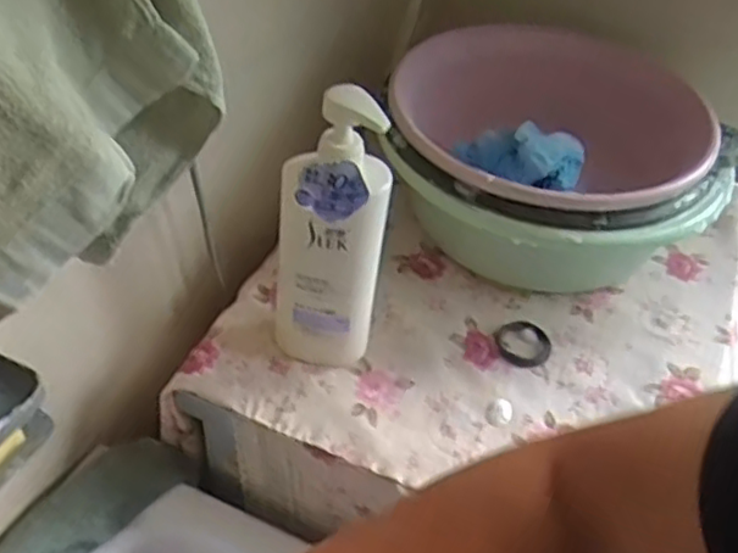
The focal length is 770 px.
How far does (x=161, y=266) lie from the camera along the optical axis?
2.503 ft

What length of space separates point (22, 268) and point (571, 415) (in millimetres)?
492

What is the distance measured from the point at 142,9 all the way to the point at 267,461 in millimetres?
415

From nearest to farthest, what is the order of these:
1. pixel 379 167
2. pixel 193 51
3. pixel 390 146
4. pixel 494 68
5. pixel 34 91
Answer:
1. pixel 34 91
2. pixel 193 51
3. pixel 379 167
4. pixel 390 146
5. pixel 494 68

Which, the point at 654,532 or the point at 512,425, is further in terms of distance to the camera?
the point at 512,425

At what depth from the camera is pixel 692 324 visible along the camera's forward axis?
0.80 m

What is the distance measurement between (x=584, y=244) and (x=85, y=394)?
48.0 centimetres

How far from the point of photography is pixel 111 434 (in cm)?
76.4

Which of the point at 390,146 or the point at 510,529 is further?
the point at 390,146

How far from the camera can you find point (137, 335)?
2.495 feet

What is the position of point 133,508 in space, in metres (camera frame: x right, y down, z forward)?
(-0.215, 0.213, 0.717)

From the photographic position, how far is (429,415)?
2.274ft

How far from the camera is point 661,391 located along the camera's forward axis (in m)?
0.73

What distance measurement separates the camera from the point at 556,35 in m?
0.92

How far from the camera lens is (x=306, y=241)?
63.1cm

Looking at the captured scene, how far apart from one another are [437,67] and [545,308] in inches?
15.66

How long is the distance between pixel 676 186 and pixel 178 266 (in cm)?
49.4

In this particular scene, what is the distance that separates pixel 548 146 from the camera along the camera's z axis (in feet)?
2.73

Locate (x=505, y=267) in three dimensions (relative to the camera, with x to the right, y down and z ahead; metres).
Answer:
(0.138, -0.009, 0.771)

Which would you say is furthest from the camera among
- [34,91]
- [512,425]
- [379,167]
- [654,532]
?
[512,425]

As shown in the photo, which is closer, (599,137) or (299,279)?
(299,279)

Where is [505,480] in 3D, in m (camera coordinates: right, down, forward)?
(0.053, 0.079, 0.295)

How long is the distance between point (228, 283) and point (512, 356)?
306 millimetres
